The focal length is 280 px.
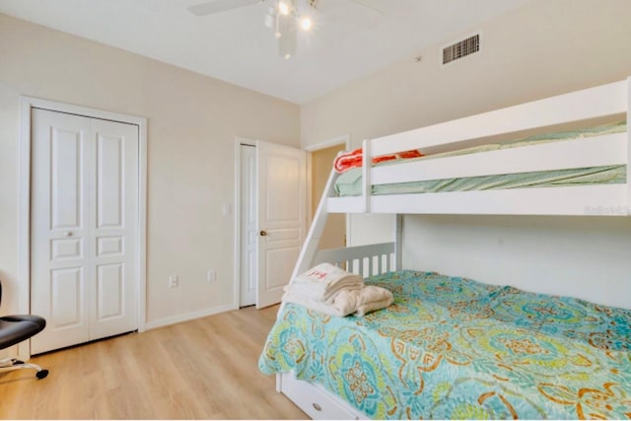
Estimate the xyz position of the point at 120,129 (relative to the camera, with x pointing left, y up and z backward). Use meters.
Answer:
(1.79, 0.74, -2.53)

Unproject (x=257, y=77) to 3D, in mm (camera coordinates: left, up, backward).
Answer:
(637, 1470, -3043)

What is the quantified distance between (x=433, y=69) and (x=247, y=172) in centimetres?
222

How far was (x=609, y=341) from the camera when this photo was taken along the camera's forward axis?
117cm

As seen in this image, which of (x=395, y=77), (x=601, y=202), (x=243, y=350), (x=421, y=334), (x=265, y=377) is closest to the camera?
(x=601, y=202)

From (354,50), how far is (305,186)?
1.76 m

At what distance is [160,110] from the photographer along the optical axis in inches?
108

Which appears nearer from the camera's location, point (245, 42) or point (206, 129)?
point (245, 42)

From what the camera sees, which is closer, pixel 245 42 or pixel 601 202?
pixel 601 202

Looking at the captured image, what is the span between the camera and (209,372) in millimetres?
1974

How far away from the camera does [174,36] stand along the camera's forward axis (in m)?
2.32

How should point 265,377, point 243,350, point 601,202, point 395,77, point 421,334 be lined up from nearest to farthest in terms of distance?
point 601,202
point 421,334
point 265,377
point 243,350
point 395,77

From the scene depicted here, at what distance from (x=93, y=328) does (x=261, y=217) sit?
1833 mm

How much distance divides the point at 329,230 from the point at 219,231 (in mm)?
1950

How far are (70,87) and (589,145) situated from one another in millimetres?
3361

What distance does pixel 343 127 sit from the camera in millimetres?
3248

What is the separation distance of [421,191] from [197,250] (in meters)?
2.47

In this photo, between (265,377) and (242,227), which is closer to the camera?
(265,377)

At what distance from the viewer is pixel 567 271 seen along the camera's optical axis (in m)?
1.77

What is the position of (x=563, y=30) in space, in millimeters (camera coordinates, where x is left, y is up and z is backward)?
(-1601, 1165, -1778)

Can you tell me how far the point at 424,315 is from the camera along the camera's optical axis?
4.61 feet

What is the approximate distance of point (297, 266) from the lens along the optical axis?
1.85m

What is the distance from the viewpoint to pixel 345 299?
1.39 metres
